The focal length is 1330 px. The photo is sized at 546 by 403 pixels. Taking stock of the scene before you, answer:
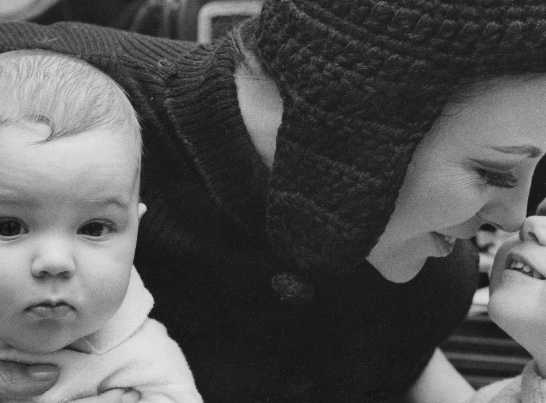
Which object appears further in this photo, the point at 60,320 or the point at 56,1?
the point at 56,1

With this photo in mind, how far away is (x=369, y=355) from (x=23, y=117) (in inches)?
16.3

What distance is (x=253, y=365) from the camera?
1.12m

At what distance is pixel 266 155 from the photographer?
3.48ft

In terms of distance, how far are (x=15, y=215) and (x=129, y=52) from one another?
26 centimetres

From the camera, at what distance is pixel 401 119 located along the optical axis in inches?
37.3

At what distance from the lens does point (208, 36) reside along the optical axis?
1.50 m

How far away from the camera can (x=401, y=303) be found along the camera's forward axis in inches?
46.8

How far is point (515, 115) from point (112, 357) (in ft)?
1.14

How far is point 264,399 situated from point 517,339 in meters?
0.22

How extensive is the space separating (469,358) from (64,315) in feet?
2.96

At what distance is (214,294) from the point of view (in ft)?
3.66

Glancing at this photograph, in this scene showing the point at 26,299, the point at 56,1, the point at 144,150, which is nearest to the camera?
the point at 26,299

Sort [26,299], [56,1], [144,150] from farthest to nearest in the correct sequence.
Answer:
[56,1], [144,150], [26,299]

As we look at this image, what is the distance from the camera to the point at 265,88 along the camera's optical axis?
3.48 feet

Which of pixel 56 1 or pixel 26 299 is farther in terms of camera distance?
pixel 56 1

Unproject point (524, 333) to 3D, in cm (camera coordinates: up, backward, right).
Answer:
(-10, -103, 20)

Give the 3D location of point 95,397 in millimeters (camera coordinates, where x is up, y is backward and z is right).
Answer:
(-146, -986, -132)

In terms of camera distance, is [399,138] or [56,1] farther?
[56,1]

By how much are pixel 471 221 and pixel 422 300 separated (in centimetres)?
19

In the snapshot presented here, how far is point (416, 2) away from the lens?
0.92m

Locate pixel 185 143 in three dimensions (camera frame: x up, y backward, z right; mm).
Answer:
(46, -1078, -71)

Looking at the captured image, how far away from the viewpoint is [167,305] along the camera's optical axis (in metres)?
1.12
